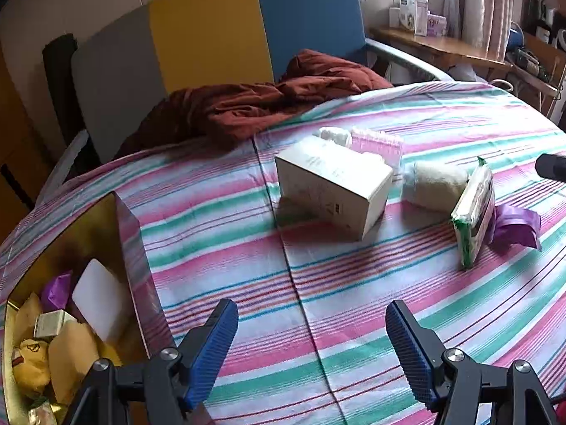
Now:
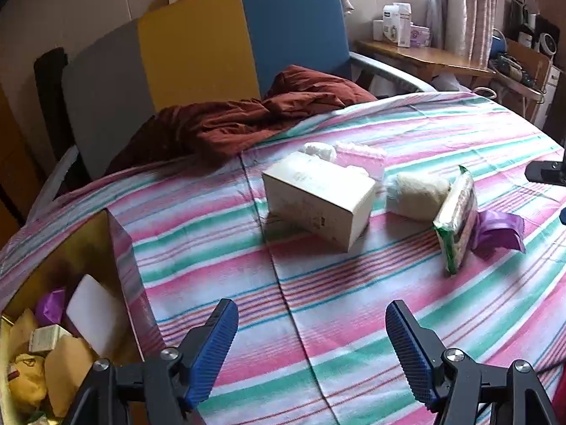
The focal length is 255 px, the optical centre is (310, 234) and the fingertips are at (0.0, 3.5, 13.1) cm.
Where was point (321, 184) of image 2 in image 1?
[336, 170]
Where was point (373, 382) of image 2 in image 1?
[382, 378]
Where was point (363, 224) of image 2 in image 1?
[378, 212]
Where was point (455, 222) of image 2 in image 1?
[473, 214]
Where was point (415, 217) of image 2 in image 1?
[432, 207]
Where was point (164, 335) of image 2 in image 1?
[169, 321]
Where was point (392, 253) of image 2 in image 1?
[407, 243]
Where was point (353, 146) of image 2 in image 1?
[370, 132]
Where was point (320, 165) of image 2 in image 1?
[335, 150]
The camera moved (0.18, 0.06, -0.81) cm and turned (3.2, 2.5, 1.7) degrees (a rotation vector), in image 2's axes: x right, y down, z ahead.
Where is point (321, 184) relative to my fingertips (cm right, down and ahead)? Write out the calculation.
In image 1: (336, 170)
Lens distortion: small
With the camera's turn undone = (336, 170) rotated by (-3.2, -2.5, -1.7) degrees = (323, 185)
Parallax in x = 323 - 321 = 2 px, too small to triangulate
Depth by eye: about 21.7 cm
Right of the camera = (x - centre x) * depth / focal length = (321 - 310) * 21.7 / 255 = 0.9 cm
Down from the camera = (y - centre y) * depth / focal length = (184 - 234) * 21.7 / 255 = -4.3 cm
Offset = (right, down, depth) - fingertips = (0.9, -4.3, 21.7) - (0.0, 3.5, 13.1) = (0.9, -7.8, 8.6) cm
Is that point where the fingertips would close? no
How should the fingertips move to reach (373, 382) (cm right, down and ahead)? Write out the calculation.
In image 1: (382, 378)
Lens distortion: too large to triangulate
Depth by eye: about 15.5 cm
Right of the camera: about 4.5 cm
Down from the camera: about 10.5 cm
Offset = (right, down, depth) - fingertips = (4.5, 10.5, 15.5) - (0.0, 3.5, 13.1) = (4.5, 7.0, 2.4) cm
Is that point where the fingertips would close? no
